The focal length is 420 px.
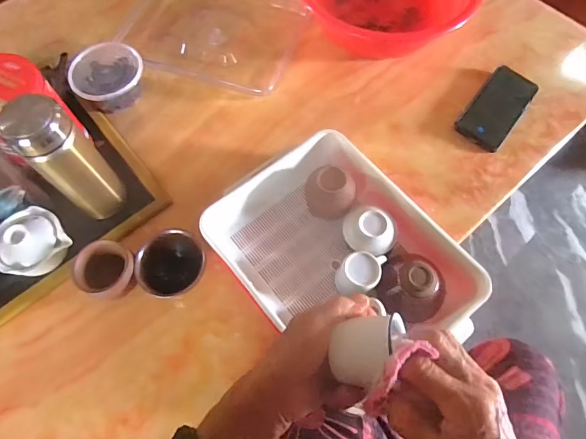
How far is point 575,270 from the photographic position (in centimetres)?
119.9

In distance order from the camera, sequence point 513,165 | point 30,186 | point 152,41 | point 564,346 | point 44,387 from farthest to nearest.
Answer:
point 564,346 → point 152,41 → point 513,165 → point 30,186 → point 44,387

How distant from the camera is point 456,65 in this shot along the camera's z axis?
71.4cm

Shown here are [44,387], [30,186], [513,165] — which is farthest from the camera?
[513,165]

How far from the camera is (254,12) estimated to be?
2.441 feet

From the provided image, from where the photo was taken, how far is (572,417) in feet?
3.522

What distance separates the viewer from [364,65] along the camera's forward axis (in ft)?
2.342

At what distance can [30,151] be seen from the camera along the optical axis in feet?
1.438

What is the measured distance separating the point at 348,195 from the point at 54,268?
0.396m

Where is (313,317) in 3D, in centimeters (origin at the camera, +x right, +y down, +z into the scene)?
(1.5, 7.3, 31.9)

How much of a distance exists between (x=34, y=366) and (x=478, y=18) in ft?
2.899

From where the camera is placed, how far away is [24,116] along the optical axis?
42.3 cm

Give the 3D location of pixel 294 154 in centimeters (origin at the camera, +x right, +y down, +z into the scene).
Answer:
(0.1, -9.2, 57.4)

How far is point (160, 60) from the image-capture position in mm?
694

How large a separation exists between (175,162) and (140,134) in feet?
0.241

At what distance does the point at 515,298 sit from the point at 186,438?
3.596 ft

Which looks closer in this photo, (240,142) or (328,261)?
(328,261)

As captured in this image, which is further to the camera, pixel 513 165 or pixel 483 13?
pixel 483 13

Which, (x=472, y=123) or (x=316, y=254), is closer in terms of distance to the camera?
(x=316, y=254)

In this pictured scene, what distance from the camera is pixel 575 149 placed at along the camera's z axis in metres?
1.266

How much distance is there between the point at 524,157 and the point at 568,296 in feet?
2.405

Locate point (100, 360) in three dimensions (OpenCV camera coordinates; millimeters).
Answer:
(-234, 170, 512)

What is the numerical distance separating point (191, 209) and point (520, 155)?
0.502 m
